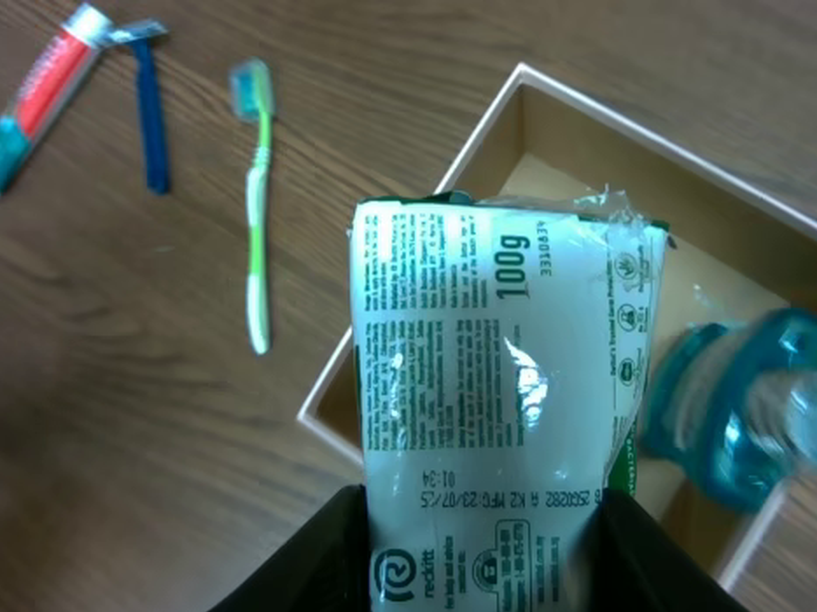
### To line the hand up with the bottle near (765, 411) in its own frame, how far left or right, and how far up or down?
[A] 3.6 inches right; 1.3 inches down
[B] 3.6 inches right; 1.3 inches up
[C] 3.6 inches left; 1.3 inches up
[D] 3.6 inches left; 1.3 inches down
A

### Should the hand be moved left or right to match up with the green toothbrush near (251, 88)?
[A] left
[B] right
A

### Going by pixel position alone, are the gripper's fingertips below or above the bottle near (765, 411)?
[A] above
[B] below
B

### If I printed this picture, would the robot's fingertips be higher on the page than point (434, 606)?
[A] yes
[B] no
A

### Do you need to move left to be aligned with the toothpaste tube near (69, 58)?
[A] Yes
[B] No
A

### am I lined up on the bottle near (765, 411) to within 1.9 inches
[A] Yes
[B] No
B

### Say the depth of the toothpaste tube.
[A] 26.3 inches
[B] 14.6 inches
B

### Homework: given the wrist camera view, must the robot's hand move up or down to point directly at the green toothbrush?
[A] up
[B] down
A

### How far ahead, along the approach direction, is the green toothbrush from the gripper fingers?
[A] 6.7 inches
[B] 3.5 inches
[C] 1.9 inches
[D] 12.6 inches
D

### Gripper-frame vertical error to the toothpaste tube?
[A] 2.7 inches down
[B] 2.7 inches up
B

